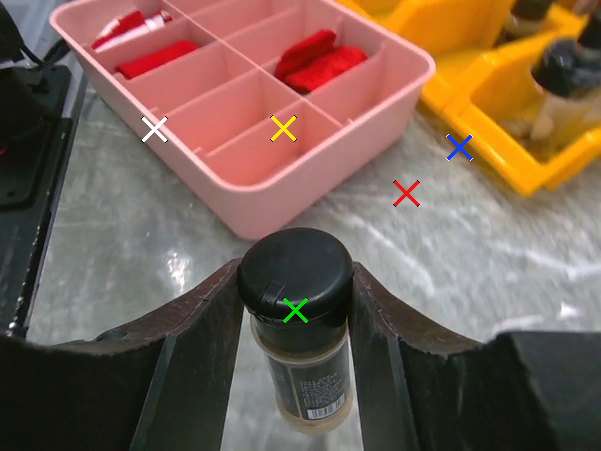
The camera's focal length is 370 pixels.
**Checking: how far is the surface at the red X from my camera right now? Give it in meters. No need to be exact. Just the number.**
0.36

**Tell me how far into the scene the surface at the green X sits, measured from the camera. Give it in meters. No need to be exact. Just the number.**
0.12

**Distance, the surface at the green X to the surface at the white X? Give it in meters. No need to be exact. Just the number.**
0.23

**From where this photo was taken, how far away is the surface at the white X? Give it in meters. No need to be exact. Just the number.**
0.29

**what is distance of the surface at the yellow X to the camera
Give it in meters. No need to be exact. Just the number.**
0.32

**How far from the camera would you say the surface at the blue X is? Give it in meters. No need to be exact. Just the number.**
0.39

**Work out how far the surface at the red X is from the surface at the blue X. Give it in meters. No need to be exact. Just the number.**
0.09

